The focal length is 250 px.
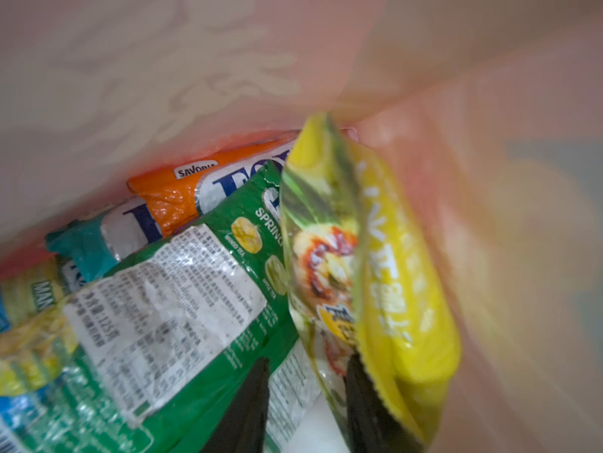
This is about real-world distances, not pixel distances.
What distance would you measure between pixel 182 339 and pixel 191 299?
16mm

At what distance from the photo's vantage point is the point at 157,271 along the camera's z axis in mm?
122

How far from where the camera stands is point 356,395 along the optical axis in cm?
7.5

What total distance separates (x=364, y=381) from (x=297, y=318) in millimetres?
34

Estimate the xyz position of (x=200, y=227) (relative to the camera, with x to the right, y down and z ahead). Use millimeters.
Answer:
(-52, 1, 133)

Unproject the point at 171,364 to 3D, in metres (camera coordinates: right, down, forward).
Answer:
(-0.054, 0.054, 0.108)

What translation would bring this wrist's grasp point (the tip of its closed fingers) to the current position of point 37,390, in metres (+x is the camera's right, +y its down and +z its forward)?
(-0.100, 0.006, 0.001)

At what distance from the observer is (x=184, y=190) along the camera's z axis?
0.158m

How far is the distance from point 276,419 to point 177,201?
0.408 feet

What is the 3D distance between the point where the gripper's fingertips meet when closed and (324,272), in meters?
0.036

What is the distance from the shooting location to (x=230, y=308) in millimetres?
122

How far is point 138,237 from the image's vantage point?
14.8 cm

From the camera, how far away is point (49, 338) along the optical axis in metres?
0.102

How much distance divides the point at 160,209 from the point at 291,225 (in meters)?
0.101

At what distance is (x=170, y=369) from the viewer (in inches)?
4.21

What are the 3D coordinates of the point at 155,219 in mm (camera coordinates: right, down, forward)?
(-87, -4, 154)

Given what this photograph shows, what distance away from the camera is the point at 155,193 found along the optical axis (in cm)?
15.4

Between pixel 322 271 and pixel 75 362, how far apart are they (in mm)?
101

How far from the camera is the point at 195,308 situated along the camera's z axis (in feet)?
0.388
